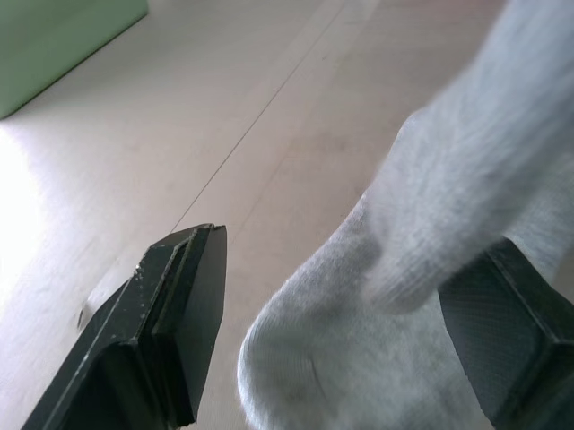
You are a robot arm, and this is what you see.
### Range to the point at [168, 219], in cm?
17.9 cm.

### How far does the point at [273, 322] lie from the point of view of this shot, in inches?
4.8 in.

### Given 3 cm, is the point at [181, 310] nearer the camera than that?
No.

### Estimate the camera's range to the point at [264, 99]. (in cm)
22.7 cm.

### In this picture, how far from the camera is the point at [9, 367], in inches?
5.6 in.

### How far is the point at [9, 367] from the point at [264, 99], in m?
0.189 m.

